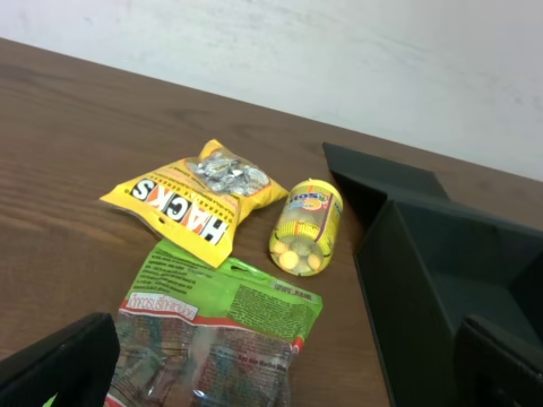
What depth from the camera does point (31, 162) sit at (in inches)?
13.87

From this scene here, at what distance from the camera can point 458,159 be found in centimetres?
71.1

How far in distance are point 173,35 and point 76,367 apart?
561 millimetres

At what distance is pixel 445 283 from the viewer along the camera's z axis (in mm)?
391

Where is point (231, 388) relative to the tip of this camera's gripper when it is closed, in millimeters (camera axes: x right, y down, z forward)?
(-28, 89, 148)

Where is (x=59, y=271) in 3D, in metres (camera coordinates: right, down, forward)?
(-0.156, 0.050, 0.274)

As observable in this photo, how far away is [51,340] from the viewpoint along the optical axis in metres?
0.076

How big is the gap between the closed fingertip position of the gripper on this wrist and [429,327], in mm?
194

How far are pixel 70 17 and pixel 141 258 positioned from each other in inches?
16.61

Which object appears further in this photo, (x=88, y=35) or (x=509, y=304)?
(x=88, y=35)

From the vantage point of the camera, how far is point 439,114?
655 millimetres

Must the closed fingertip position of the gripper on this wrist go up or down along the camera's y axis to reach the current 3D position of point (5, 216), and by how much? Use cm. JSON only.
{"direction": "up", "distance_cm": 2.4}

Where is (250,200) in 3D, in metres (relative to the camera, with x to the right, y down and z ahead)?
(-0.020, -0.003, 0.352)

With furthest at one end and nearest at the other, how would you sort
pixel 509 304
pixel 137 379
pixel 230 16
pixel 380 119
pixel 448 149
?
pixel 448 149 > pixel 380 119 > pixel 230 16 > pixel 509 304 > pixel 137 379

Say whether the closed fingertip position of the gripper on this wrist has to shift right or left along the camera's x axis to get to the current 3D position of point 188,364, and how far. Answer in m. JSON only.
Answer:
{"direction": "left", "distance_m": 0.058}

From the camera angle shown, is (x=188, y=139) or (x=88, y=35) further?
(x=88, y=35)

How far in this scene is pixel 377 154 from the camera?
0.606 meters

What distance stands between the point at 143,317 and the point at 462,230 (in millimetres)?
305

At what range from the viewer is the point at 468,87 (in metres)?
0.627

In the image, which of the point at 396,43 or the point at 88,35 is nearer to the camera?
the point at 88,35

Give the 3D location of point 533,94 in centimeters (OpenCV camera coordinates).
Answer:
(47.1, -19.6, 64.1)

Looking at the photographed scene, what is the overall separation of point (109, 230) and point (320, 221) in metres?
0.182

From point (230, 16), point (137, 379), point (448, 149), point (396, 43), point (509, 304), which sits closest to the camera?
point (137, 379)

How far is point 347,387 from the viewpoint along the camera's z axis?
0.880 ft

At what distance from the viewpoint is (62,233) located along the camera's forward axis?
0.985 ft

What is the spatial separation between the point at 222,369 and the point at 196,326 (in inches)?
1.34

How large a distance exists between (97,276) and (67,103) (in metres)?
0.270
